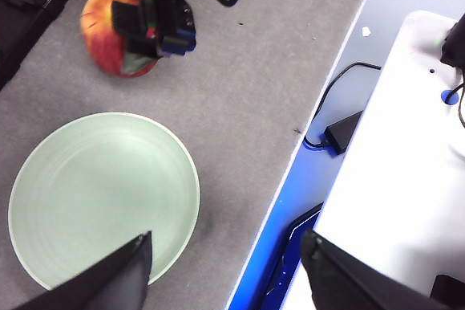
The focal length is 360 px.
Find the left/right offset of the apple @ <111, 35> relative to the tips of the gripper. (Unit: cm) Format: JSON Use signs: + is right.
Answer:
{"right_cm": -12}
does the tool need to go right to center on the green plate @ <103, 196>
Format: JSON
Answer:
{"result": false}
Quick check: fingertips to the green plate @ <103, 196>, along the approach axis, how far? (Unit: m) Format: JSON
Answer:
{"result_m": 0.25}
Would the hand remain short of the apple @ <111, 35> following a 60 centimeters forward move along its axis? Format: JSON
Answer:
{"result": false}
